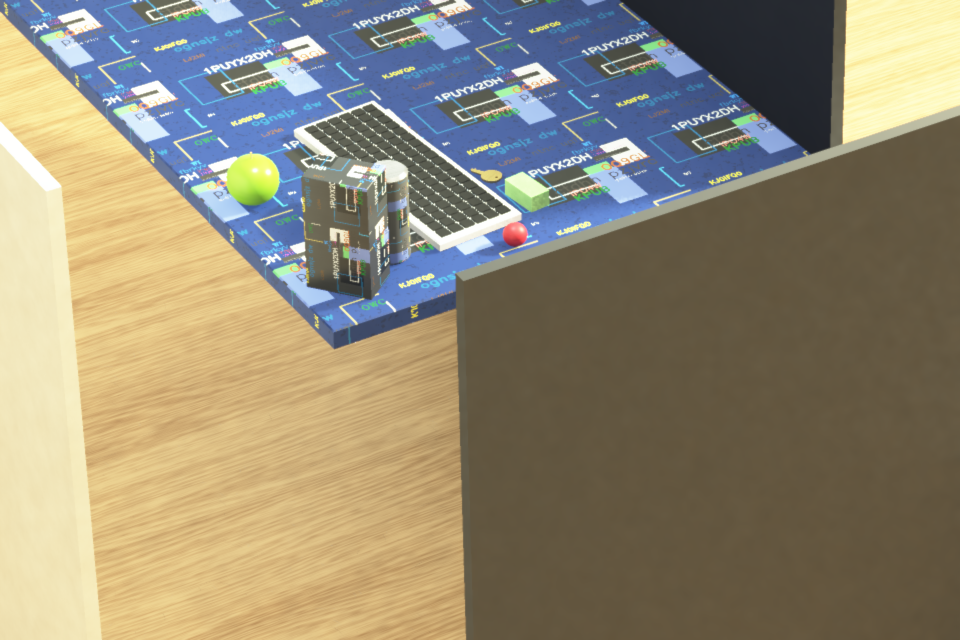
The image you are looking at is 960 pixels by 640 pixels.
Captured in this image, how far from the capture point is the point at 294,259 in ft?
18.49

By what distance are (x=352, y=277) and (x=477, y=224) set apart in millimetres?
218

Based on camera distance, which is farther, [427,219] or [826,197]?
[427,219]

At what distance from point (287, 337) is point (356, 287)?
123.8 cm

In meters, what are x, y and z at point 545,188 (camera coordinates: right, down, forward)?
(0.087, -0.175, 5.723)

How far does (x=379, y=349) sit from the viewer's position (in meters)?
6.74

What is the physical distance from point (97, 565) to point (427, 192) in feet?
2.99

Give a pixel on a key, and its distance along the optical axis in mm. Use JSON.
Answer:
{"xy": [488, 175], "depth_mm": 5791}

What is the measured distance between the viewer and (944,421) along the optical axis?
5.61 m

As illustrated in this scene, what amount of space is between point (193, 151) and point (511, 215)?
476 millimetres

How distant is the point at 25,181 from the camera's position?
5.20 meters

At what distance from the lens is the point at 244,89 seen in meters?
6.00

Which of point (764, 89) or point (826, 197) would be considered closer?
point (826, 197)

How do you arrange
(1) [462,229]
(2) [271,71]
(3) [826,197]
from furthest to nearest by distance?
(2) [271,71], (1) [462,229], (3) [826,197]

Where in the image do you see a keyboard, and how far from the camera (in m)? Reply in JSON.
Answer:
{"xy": [432, 175], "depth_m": 5.773}

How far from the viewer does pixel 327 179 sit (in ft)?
17.97

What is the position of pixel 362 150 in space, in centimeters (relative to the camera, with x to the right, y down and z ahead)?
(-15.9, -23.0, 582.6)

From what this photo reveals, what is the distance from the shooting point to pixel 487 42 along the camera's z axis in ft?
19.99

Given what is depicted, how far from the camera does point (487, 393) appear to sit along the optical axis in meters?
5.17
